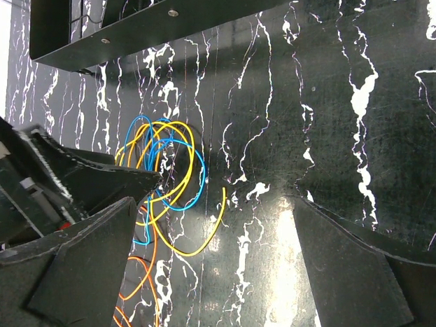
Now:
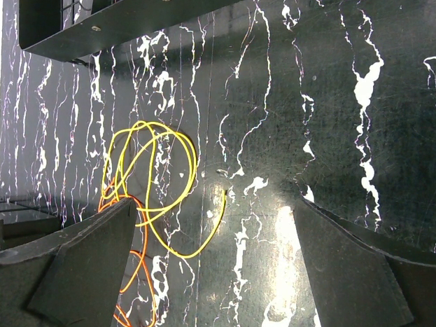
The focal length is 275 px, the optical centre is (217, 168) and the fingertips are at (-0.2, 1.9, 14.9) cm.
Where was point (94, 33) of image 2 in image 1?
[103, 45]
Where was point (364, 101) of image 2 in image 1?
[360, 111]
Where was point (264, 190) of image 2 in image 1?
[266, 195]
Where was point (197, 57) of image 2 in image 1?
[202, 68]
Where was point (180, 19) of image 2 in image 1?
[186, 33]
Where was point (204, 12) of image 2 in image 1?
[208, 26]
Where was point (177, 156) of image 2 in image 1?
[181, 163]
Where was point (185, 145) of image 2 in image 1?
[189, 152]
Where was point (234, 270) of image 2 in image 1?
[237, 273]
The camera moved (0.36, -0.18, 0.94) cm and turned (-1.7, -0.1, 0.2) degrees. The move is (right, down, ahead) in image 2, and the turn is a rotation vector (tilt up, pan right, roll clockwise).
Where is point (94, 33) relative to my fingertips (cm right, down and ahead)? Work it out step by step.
In image 1: (103, 45)
Lens distortion: small
Without the rotation = (103, 45) rotated by (1.7, 0.1, -0.2) degrees = (102, 36)
Shift in x = 102 − 94 = 8 px, too small to triangulate
Depth by eye ≈ 26.8 cm
Right of the camera ≈ -12.1 cm
Down from the camera ≈ -13.3 cm
Offset = (right, down, depth) − fingertips = (-12.1, -13.3, 26.8) − (-0.2, 1.9, 14.9) = (-11.9, -15.2, 11.9) cm
Is that point where the fingertips would close? no
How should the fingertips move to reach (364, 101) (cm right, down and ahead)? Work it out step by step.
In image 1: (360, 111)
Lens distortion: small
Without the rotation = (360, 111) rotated by (1.7, 0.1, -0.2) degrees = (361, 102)
Shift in x = 361 − 364 = -3 px, too small to triangulate
Depth by eye ≈ 17.1 cm
Right of the camera = (x − centre x) × depth ÷ focal length = (364 − 217) × 17.1 ÷ 275 = 9.1 cm
Down from the camera = (y − centre y) × depth ÷ focal length = (101 − 168) × 17.1 ÷ 275 = -4.2 cm
Offset = (right, down, depth) − fingertips = (9.1, -4.2, 17.1) − (-0.2, 1.9, 14.9) = (9.3, -6.1, 2.2) cm
Is that point where the fingertips would close? no
